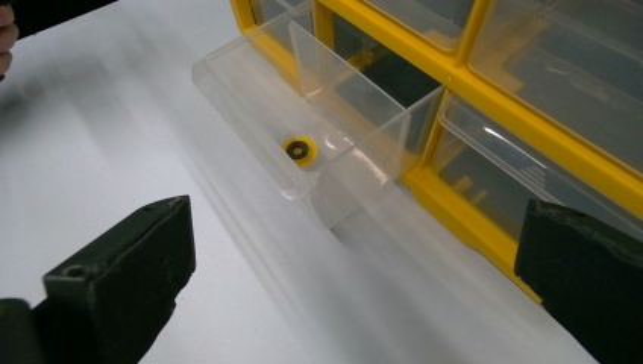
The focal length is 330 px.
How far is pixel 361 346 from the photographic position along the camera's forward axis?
212 millimetres

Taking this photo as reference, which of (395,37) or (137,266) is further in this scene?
(395,37)

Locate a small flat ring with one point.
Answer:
[301,149]

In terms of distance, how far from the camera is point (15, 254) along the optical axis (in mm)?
265

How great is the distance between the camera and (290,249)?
0.817ft

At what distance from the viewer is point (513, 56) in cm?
14.3

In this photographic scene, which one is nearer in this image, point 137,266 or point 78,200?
point 137,266

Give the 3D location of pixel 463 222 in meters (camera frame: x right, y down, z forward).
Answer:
(0.098, 0.028, 0.227)

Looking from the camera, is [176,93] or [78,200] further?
[176,93]

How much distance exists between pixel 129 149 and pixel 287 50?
183 mm

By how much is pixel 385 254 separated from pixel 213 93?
0.161 meters

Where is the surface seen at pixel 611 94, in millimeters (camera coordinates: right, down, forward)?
(107, -32, 121)

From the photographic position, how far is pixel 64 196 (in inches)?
11.43

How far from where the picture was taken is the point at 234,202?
0.274 metres

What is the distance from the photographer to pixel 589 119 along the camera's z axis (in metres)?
0.132

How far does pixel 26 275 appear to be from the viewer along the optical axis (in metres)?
0.255

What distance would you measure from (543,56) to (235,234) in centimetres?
22.1

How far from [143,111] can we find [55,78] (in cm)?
13.5
